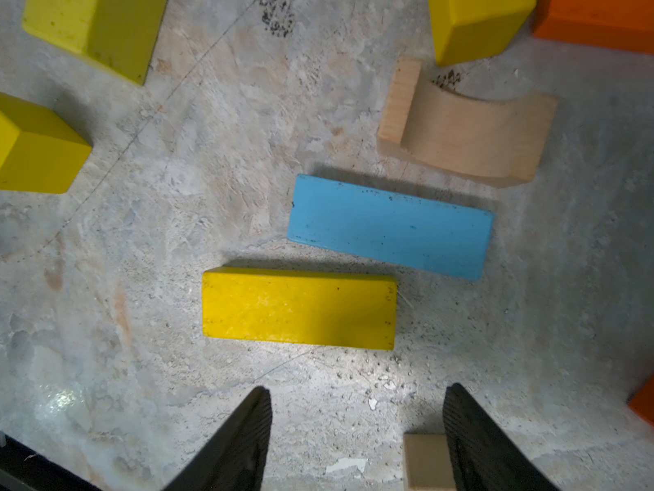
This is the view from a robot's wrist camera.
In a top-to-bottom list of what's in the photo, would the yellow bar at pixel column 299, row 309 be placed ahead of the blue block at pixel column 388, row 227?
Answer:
no
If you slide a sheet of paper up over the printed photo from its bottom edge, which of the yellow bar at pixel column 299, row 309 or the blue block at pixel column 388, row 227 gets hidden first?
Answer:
the yellow bar
